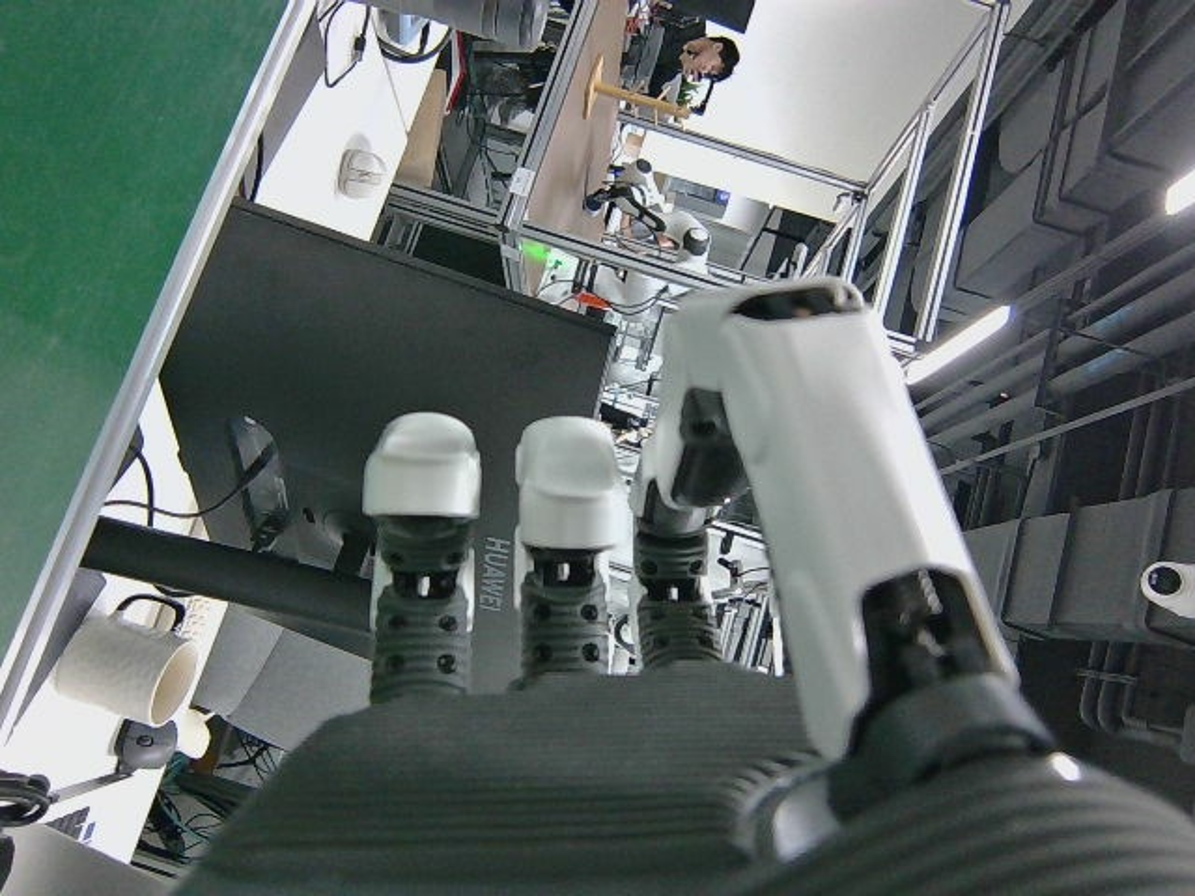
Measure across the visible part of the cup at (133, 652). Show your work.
True span ~ 13.0 cm
Edge pixels: (77, 632), (196, 676)
Span in pixels = sqrt((196 - 77)**2 + (676 - 632)**2) = 127 px
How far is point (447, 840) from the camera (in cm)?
9.1
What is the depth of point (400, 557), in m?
0.187
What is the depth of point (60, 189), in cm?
20.6
